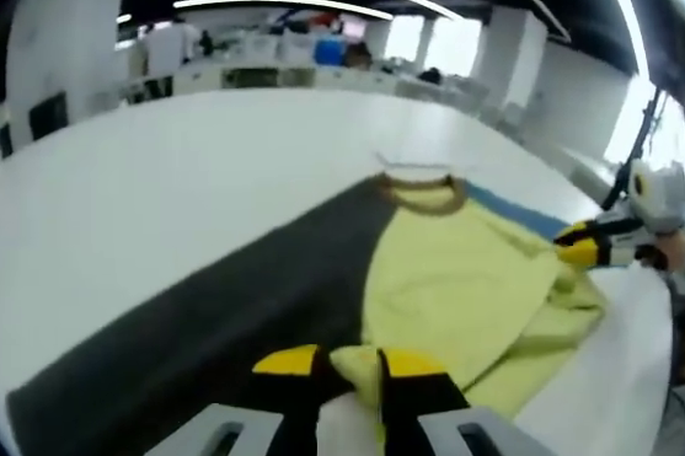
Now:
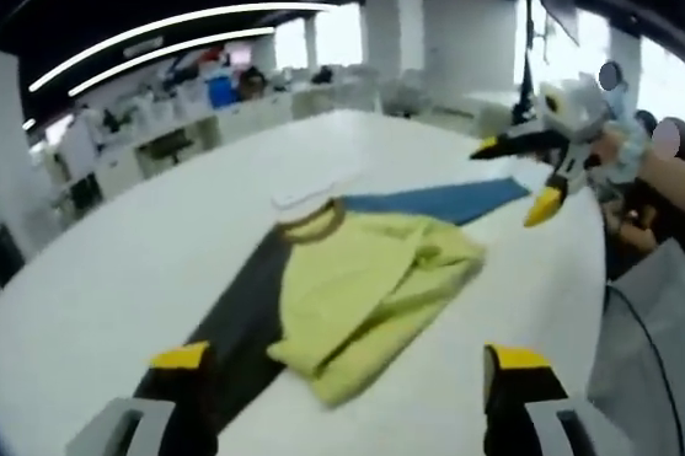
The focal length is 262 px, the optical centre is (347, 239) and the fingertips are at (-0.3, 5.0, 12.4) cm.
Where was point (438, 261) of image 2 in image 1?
[569, 300]
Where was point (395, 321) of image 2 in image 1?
[519, 361]
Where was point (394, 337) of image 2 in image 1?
[526, 381]
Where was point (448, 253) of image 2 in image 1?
[580, 295]
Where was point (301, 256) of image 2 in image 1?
[406, 226]
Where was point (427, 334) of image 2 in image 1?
[552, 387]
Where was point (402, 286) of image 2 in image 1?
[536, 319]
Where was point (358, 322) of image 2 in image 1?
[499, 351]
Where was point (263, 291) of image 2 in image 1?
[347, 249]
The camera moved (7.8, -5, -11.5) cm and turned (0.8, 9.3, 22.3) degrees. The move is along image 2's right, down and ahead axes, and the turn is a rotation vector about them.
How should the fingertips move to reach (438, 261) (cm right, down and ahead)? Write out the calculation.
Same point in image 1: (569, 300)
Lens distortion: too large to triangulate
Estimated depth ~ 34.1 cm
Right of the camera ~ 12.4 cm
Down from the camera ~ 2.9 cm
Offset = (right, down, depth) - fingertips = (12.4, 2.9, 34.1) - (-0.3, 5.0, 12.4) = (12.7, -2.1, 21.7) cm
Between the fingers? no
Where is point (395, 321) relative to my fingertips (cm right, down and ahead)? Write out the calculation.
Same point in image 1: (519, 361)
Lens distortion: too large to triangulate
Estimated depth ~ 28.4 cm
Right of the camera ~ 5.5 cm
Down from the camera ~ 9.3 cm
Offset = (right, down, depth) - fingertips = (5.5, 9.3, 28.4) - (-0.3, 5.0, 12.4) = (5.8, 4.3, 16.0) cm
Between the fingers? no
